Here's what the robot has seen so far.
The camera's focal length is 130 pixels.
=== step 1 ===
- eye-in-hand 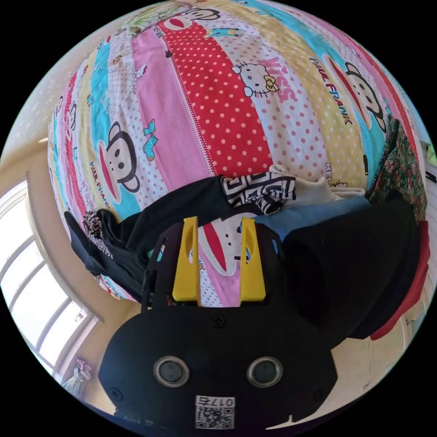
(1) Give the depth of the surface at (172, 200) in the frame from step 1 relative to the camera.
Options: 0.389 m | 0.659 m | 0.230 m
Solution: 0.230 m
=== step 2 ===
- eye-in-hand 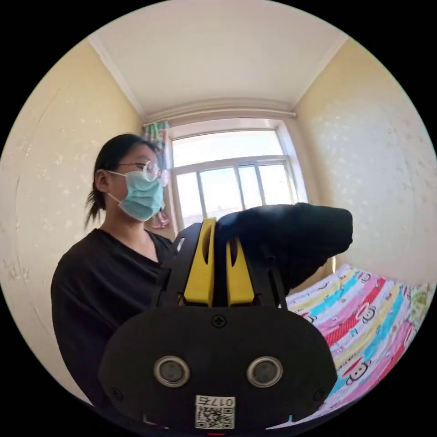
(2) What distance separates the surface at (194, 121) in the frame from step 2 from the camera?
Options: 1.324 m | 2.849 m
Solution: 1.324 m
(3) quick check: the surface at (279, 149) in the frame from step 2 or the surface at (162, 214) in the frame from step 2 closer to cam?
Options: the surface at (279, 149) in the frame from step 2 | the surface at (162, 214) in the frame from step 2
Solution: the surface at (162, 214) in the frame from step 2
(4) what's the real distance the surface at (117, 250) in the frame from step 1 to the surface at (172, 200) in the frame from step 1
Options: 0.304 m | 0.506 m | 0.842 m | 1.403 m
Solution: 0.304 m
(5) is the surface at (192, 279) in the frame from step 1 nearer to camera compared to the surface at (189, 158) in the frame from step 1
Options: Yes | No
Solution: Yes
